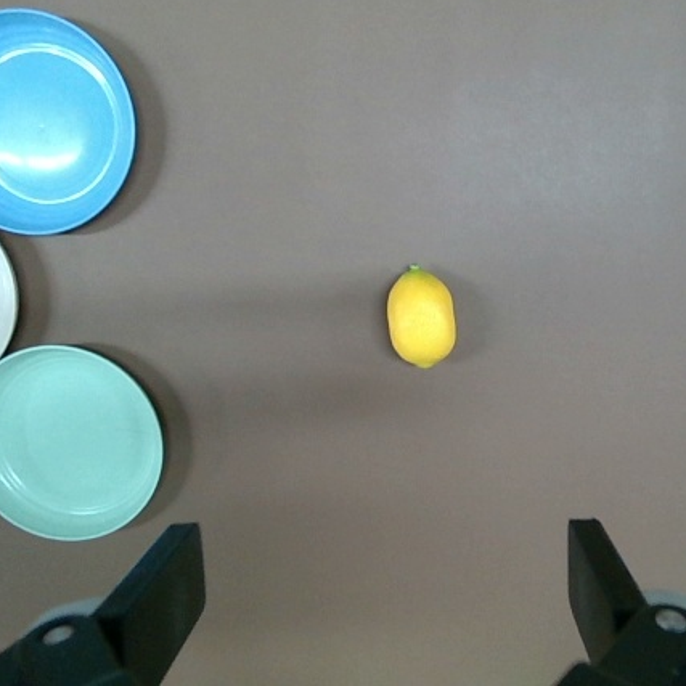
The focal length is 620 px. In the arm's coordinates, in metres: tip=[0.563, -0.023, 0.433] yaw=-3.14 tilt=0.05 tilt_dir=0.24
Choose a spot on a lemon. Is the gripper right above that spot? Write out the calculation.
Lemon: pixel (421, 320)
Going straight down, the gripper lands at: (432, 316)
Offset right in the picture ≈ -0.009 m
Offset up in the picture ≈ -0.003 m
Picture right, in the arm's axes = (cos(yaw), sin(yaw)) = (cos(-3.14), sin(-3.14)) = (-1.000, -0.002)
Picture up, in the arm's axes = (-sin(yaw), cos(yaw)) = (0.002, -1.000)
Move = offset right × picture right + offset up × picture up = -0.009 × (-1.000, -0.002) + (-0.003) × (0.002, -1.000) = (0.009, 0.003) m
Goal = tip + move = (0.563, -0.023) + (0.009, 0.003) = (0.572, -0.020) m
Distance to move = √(0.009² + 0.003²) = 0.009 m
Lined up (within 0.02 m)? 0.009 < 0.02, so yes
